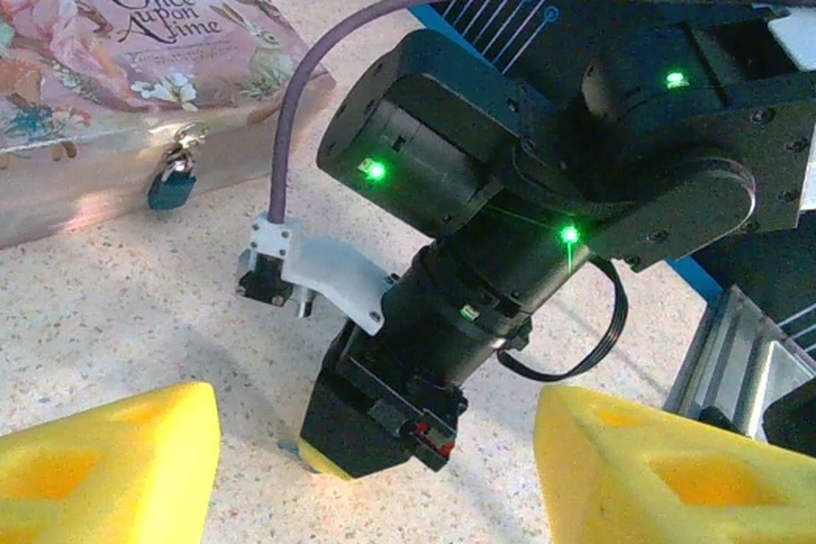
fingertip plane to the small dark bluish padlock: 0.26 meters
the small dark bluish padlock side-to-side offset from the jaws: 0.12 meters left
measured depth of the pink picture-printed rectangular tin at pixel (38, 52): 0.32 meters
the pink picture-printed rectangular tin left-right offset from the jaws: 0.18 meters left
